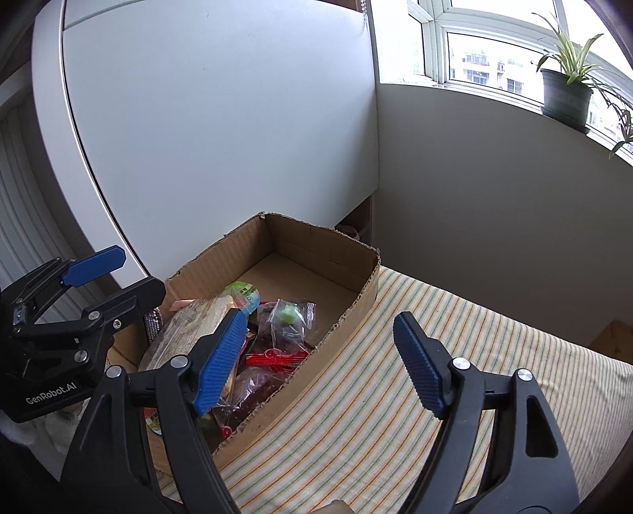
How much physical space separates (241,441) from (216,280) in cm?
18.6

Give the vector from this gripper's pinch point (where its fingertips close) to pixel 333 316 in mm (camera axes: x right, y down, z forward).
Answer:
(15, 30, 107)

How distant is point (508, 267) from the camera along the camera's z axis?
531 millimetres

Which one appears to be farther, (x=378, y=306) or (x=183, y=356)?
(x=378, y=306)

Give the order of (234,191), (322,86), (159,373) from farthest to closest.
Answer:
(322,86), (234,191), (159,373)

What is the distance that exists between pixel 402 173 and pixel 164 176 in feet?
1.882

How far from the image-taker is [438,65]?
82.6 centimetres

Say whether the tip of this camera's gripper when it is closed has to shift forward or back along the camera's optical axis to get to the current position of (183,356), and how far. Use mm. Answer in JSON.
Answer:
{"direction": "back", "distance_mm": 57}

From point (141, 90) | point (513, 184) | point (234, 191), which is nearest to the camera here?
point (141, 90)

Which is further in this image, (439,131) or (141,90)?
(439,131)

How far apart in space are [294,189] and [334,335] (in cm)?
32.1

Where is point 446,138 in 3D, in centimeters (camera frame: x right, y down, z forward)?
(30.7, -26.7, 48.0)

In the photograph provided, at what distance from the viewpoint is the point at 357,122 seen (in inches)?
20.00

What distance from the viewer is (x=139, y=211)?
227 millimetres

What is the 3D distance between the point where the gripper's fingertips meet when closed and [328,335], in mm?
34

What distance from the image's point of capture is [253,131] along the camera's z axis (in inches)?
12.53

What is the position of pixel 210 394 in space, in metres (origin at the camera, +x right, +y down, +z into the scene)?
(-0.037, 0.050, 0.068)

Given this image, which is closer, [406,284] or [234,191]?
[406,284]

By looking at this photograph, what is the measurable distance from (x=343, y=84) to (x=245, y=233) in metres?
0.380

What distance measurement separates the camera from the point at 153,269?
0.264 m

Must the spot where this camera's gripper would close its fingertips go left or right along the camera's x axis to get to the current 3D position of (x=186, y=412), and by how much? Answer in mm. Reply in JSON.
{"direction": "left", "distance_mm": 38}

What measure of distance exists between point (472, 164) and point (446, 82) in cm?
81.0

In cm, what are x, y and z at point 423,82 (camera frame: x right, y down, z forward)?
(43.5, -69.6, 76.5)

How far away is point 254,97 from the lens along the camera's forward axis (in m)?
0.294

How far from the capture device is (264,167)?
0.363 metres

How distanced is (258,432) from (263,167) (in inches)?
13.63

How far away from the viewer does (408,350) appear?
0.294ft
